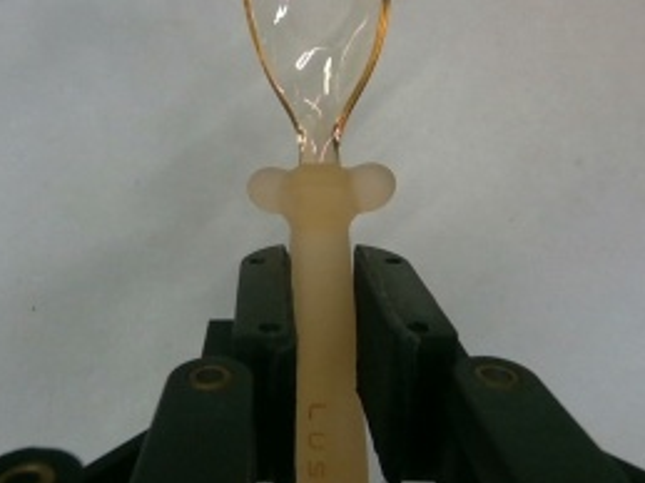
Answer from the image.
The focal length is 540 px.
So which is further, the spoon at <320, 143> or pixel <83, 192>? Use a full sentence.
Measured from the camera, the farther of the spoon at <320, 143> and pixel <83, 192> is pixel <83, 192>.
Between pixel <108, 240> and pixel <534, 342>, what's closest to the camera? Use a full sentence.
Between pixel <108, 240> and pixel <534, 342>, the one that comes first in depth is pixel <108, 240>.
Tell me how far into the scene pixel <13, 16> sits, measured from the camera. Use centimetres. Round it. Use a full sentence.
The distance from the camera to pixel <13, 16> is 13 centimeters.
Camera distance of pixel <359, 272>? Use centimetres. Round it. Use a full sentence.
Judging by eye, pixel <359, 272> is 9 centimeters from the camera.
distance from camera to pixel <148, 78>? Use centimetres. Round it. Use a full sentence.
The depth of pixel <148, 78> is 13 centimeters.
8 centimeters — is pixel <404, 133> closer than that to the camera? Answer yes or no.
no
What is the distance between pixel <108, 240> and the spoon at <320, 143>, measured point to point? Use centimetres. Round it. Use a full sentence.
The direct distance between pixel <108, 240> and the spoon at <320, 143> works out to 7 centimeters.
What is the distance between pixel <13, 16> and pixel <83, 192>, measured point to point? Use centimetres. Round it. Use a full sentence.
The actual distance between pixel <13, 16> and pixel <83, 192> is close to 5 centimeters.
